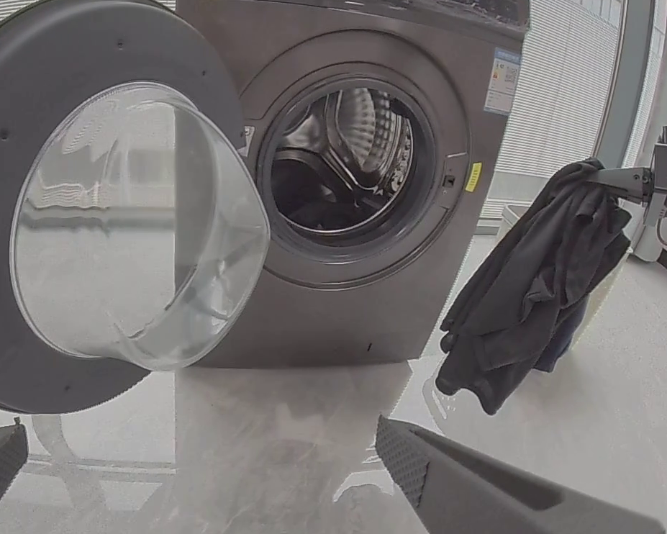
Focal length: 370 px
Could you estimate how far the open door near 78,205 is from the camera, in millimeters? 247 mm
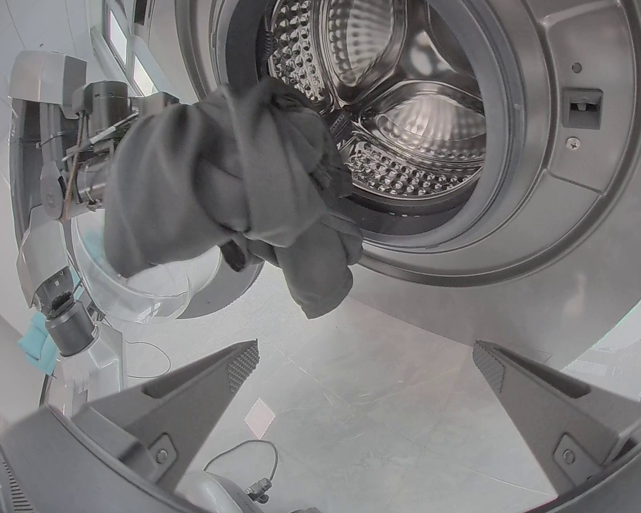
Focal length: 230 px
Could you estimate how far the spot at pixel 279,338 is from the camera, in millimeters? 692 mm
